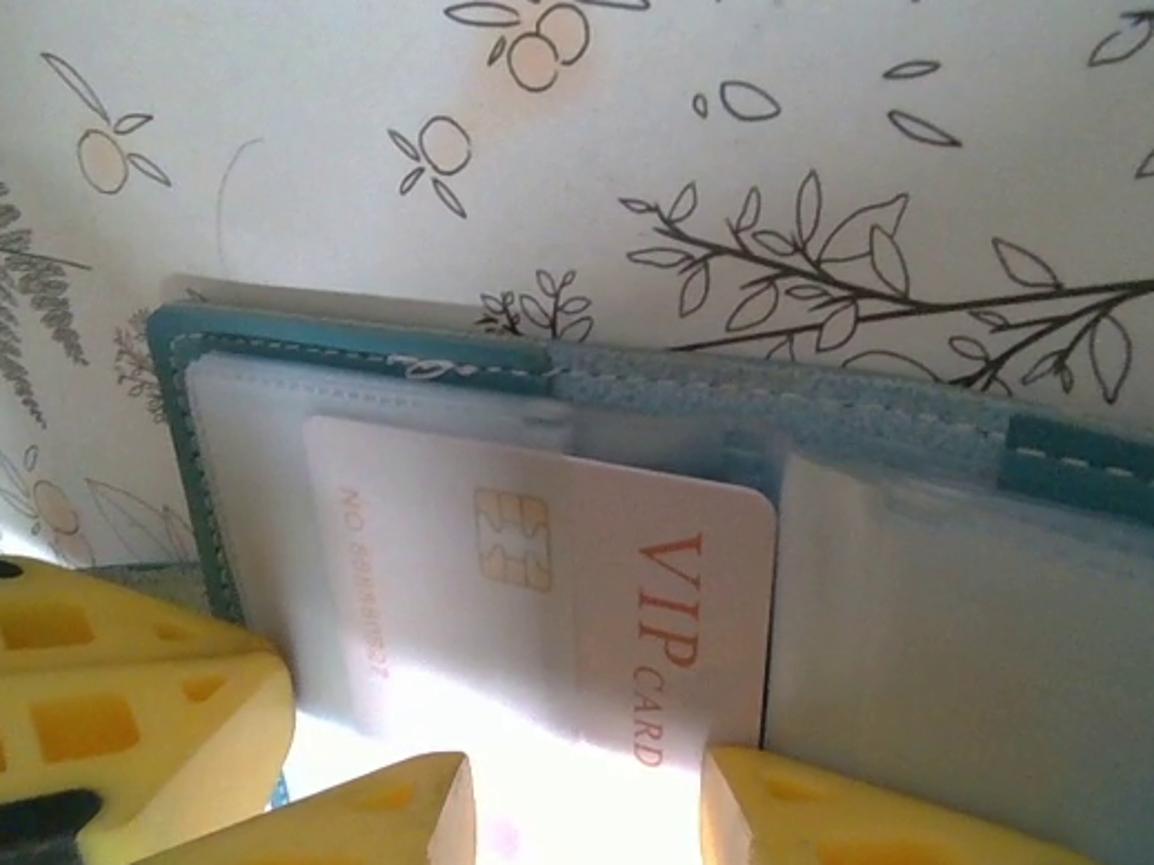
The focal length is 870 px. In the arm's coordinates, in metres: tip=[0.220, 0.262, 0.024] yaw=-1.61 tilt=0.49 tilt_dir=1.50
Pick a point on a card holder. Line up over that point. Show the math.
Card holder: pixel (1028, 601)
Going straight down, the gripper lands at: (616, 747)
Offset right in the image ≈ 0.038 m
Offset up in the image ≈ 0.030 m
Image right, in the arm's axes = (cos(yaw), sin(yaw)) = (cos(-1.61), sin(-1.61)) = (-0.039, -0.999)
Image up, in the arm's axes = (-sin(yaw), cos(yaw)) = (0.999, -0.039)
Move = offset right × image right + offset up × image up = 0.038 × (-0.039, -0.999) + 0.030 × (0.999, -0.039) = (0.028, -0.039) m
New position = tip + move = (0.220, 0.262) + (0.028, -0.039) = (0.248, 0.223) m
Distance to move = √(0.028² + (-0.039)²) = 0.048 m
Already lined up (within 0.02 m)? 0.048 ≥ 0.02, so no
